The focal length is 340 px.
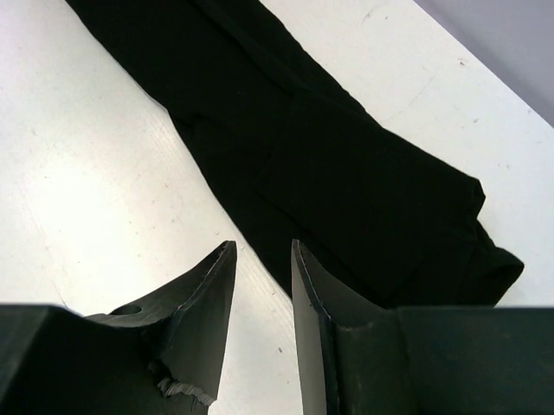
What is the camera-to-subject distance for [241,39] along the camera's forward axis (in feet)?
1.30

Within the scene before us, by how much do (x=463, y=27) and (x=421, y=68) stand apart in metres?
0.08

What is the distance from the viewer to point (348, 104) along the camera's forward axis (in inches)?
15.02

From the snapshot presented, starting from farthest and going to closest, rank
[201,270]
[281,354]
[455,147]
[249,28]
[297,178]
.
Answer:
[249,28], [455,147], [297,178], [281,354], [201,270]

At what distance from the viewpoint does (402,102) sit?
39.8 centimetres

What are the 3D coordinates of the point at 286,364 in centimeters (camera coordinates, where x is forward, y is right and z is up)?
(30.9, 0.8, -13.9)

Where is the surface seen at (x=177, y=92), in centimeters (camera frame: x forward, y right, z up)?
(37.9, -11.3, 13.5)

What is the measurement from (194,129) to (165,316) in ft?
1.07

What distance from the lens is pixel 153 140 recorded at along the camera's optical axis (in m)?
0.38

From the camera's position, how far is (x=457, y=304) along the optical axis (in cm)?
31.2

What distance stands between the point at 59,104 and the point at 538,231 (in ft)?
1.80

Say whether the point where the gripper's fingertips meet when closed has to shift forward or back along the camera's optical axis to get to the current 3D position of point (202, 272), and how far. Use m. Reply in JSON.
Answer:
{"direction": "back", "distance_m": 0.045}

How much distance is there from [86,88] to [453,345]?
1.532 ft

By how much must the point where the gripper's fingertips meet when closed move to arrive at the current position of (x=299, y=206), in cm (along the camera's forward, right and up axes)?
(18.5, 2.9, 2.3)

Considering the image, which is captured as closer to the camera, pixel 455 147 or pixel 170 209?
pixel 170 209

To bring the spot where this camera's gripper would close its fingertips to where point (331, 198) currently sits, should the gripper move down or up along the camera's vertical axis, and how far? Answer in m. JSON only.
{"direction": "up", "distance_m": 0.030}

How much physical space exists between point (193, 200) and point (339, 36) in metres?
0.28

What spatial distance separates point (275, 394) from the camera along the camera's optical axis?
301mm

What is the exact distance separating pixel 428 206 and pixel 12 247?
41.1cm

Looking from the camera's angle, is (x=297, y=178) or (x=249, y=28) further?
(x=249, y=28)

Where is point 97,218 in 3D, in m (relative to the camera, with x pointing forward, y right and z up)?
(0.348, -0.186, -0.006)

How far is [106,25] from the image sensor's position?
41.6cm

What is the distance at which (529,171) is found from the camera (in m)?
0.37

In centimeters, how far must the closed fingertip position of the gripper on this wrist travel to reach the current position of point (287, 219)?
18.7

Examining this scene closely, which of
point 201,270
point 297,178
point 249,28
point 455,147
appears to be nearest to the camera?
point 201,270

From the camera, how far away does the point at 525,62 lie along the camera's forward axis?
1.275 feet
